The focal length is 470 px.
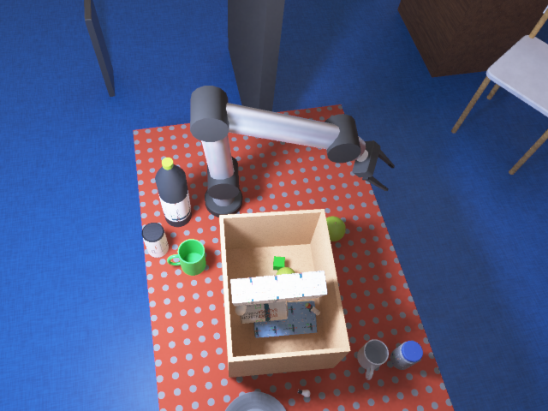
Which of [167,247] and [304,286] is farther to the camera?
[167,247]

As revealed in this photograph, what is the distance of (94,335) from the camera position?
6.587ft

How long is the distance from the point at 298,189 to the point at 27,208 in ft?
4.719

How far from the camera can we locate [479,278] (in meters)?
2.286

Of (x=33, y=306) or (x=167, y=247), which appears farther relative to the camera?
(x=33, y=306)

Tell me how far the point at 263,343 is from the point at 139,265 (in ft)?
3.324

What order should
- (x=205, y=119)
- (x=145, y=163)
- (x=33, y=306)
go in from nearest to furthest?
(x=205, y=119)
(x=145, y=163)
(x=33, y=306)

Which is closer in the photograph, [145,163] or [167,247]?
[167,247]

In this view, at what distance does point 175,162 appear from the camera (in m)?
1.656

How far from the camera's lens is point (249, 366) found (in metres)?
1.211

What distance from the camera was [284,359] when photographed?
3.835ft

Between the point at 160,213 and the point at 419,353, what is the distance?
2.940 ft

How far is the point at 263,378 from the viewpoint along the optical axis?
132.7 cm

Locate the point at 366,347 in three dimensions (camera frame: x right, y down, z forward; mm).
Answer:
(272, 415, 1389)

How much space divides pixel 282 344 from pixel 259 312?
0.479 ft

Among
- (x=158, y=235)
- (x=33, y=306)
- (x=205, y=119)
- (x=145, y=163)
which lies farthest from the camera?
(x=33, y=306)

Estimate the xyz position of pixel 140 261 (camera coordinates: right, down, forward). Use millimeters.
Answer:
(-623, 262, 2188)

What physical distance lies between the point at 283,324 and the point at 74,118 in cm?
184.4

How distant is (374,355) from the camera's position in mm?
1379

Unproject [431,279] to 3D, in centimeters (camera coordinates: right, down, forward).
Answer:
(75.0, 35.2, 226.3)

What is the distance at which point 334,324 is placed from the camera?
4.171 feet

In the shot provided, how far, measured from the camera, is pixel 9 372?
190.8cm

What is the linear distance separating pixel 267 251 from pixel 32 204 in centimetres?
141.0
